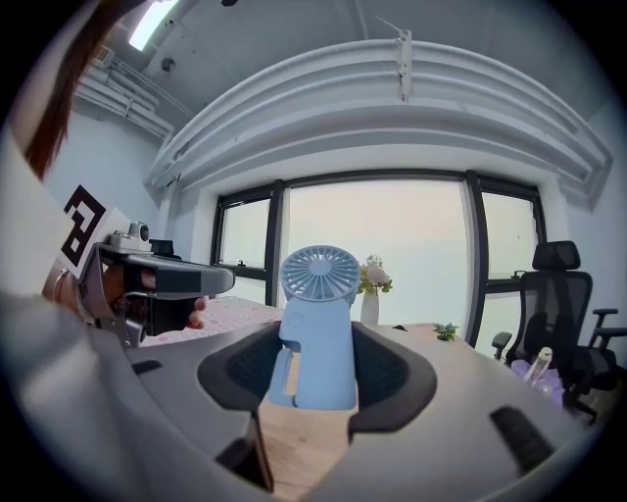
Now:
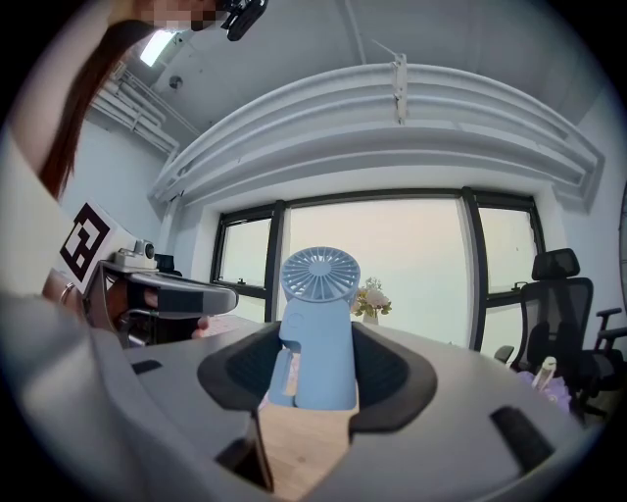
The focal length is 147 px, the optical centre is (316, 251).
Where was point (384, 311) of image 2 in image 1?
[385, 289]
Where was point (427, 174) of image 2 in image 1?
[431, 154]
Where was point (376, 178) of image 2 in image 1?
[378, 157]
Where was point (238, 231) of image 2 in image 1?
[237, 213]
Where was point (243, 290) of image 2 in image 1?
[243, 272]
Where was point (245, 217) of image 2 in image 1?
[243, 198]
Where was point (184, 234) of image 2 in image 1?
[182, 219]
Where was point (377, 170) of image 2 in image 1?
[380, 148]
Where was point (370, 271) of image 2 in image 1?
[371, 248]
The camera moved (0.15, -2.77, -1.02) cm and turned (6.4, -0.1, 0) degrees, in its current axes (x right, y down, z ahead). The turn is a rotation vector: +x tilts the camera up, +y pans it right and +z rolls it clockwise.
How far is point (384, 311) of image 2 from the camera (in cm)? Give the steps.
In image 1: (385, 289)
Lens distortion: small
With the camera's turn undone = (385, 289) rotated by (-6.4, 0.1, 0) degrees = (388, 307)
Disparity in x = 388 - 384 = 4 px, too small to triangulate
Depth: about 52.8 cm
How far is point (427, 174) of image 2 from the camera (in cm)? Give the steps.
In image 1: (431, 154)
Lens distortion: too large to triangulate
Depth: about 83.9 cm
